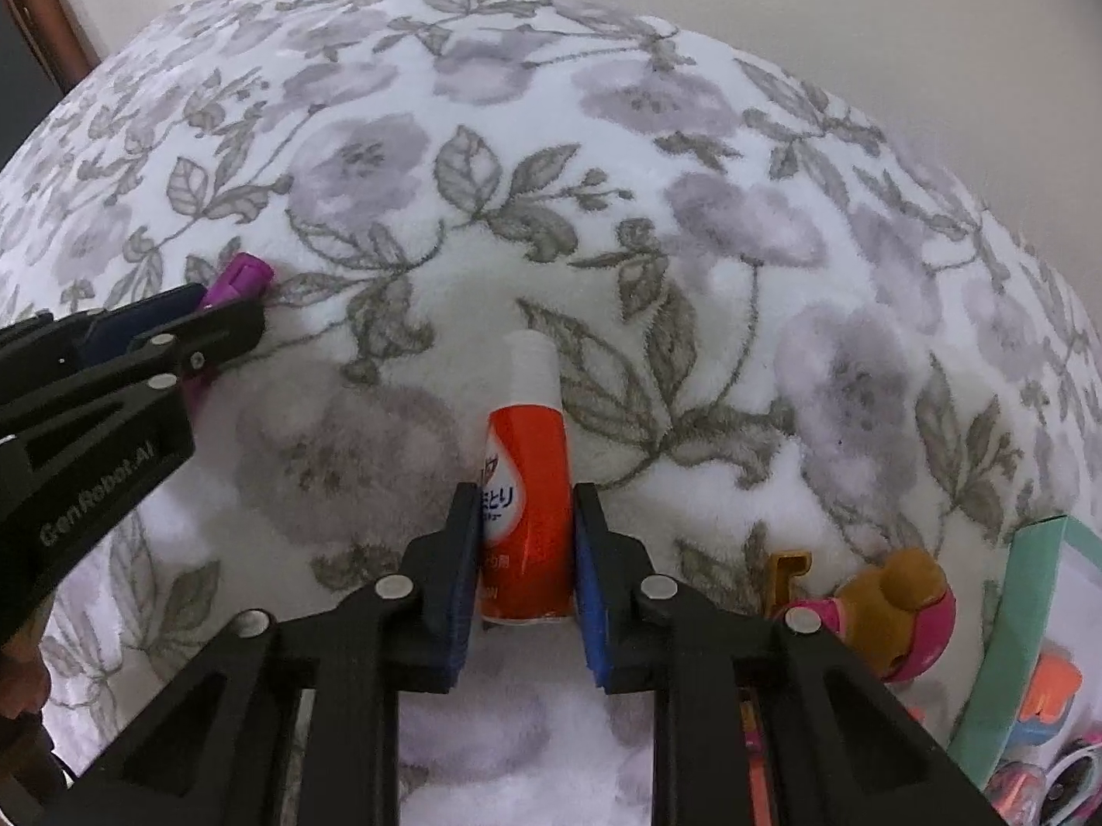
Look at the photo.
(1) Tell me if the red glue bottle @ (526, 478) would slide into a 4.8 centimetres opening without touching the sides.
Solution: Yes
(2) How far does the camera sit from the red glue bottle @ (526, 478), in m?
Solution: ~0.107 metres
